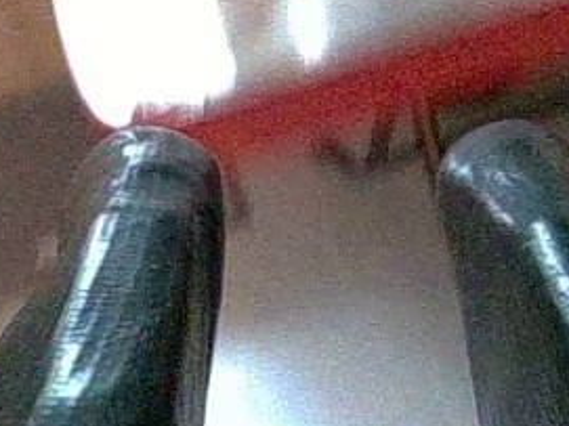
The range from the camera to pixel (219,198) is 9.2 centimeters.
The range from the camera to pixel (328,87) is 17.2 centimeters.
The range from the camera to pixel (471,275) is 9.7 centimeters.
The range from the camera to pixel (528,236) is 7.8 centimeters.
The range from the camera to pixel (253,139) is 17.4 centimeters.
